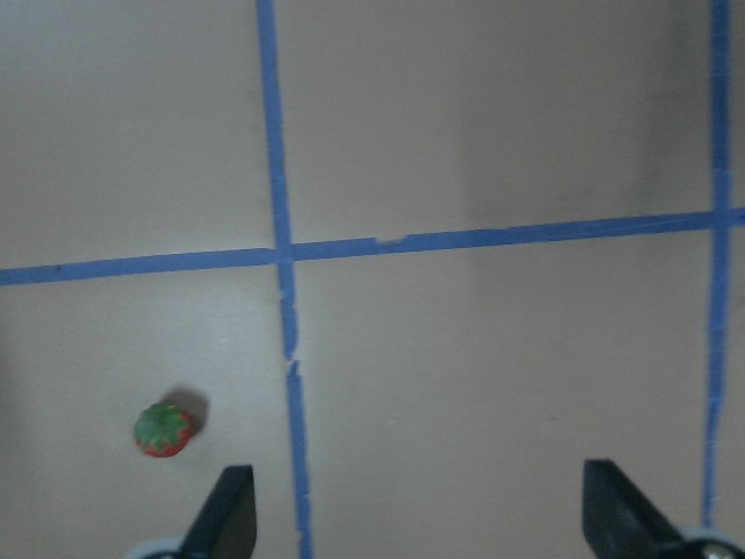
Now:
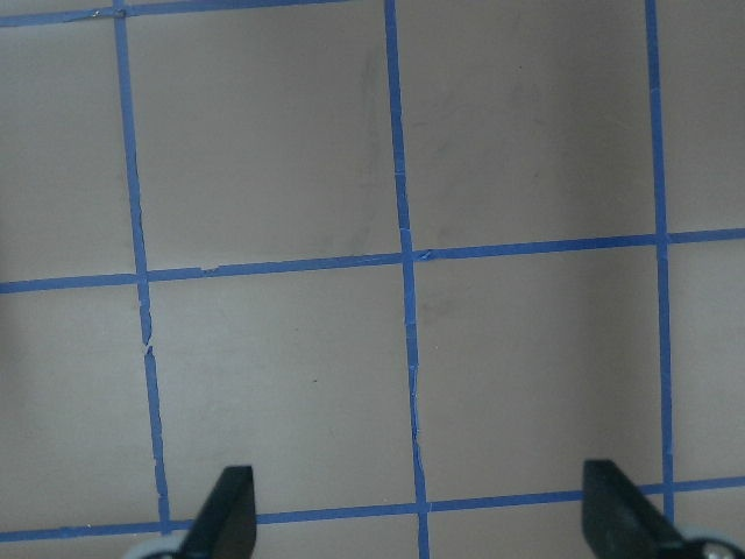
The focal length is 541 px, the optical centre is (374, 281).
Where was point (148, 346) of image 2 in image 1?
[292, 361]
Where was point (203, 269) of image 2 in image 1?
[379, 241]
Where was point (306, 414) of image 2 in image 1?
[537, 469]
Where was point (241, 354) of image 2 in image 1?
[437, 375]
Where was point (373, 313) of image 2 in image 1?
[654, 313]
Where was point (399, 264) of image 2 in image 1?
[705, 231]
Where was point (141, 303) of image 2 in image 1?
[282, 294]
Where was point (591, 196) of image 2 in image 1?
out of view
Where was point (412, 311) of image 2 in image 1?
[721, 310]
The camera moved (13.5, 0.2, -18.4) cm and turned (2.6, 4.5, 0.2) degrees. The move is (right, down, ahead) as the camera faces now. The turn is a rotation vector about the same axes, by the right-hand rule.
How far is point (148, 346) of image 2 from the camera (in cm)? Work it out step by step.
In image 1: (292, 361)
Lens distortion: small
With the camera's turn undone = (292, 361) rotated by (-2.6, -4.5, -0.2) degrees = (247, 388)
Parallax in x = 247 − 148 = 99 px
Pixels from centre = 247 − 374 = -127 px
Depth = (focal length × move right − pixels from centre × move ahead) / parallax = (541 × 13.5 − (-127) × (-18.4)) / 99 = (7303.5 − 2336.8) / 99 = 4966.7 / 99 = 50.2 cm
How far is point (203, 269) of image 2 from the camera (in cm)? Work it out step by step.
In image 1: (379, 241)
Lens distortion: small
With the camera's turn undone = (379, 241) rotated by (-2.6, -4.5, -0.2) degrees = (336, 266)
Parallax in x = 336 − 203 = 133 px
Pixels from centre = 336 − 374 = -38 px
Depth = (focal length × move right − pixels from centre × move ahead) / parallax = (541 × 13.5 − (-38) × (-18.4)) / 133 = (7303.5 − 699.2) / 133 = 6604.3 / 133 = 49.7 cm
